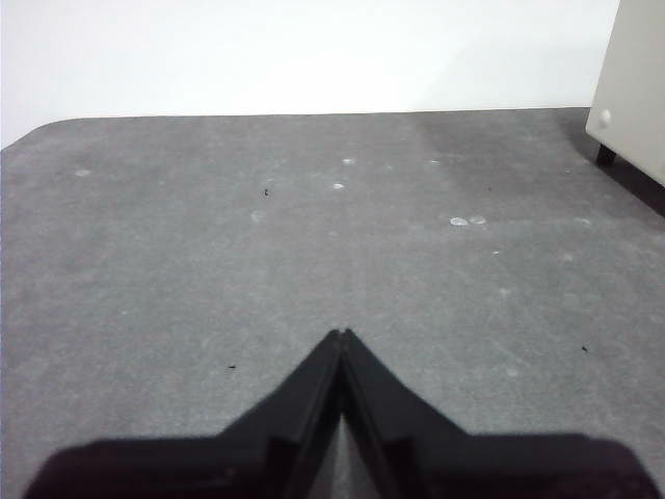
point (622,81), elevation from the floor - 0.097 m
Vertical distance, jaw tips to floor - 0.125 m
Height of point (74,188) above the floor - 0.000 m
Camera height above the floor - 0.217 m
